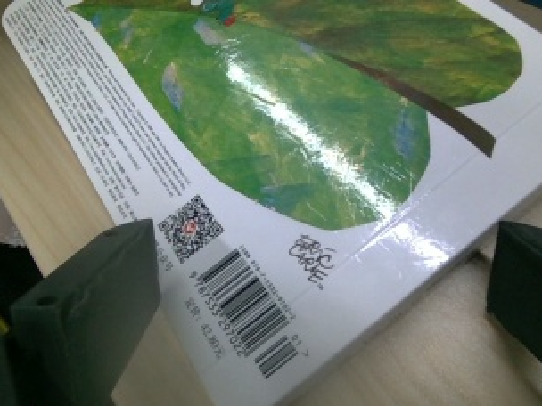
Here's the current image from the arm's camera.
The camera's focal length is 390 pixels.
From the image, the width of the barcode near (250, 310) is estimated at 11 mm.
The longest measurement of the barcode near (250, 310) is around 22 mm.
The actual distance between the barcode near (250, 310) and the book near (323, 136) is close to 49 mm.
